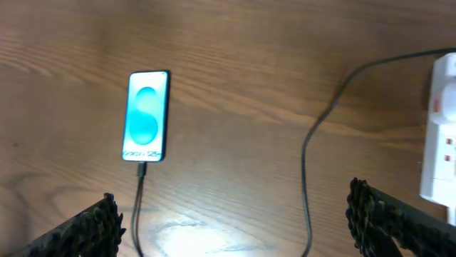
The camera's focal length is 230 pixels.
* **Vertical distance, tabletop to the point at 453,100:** 0.058 m
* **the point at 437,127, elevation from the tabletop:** 0.026 m
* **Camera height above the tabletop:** 0.369 m
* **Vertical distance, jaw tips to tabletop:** 0.271 m
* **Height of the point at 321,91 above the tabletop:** 0.000 m
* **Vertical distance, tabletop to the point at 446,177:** 0.025 m
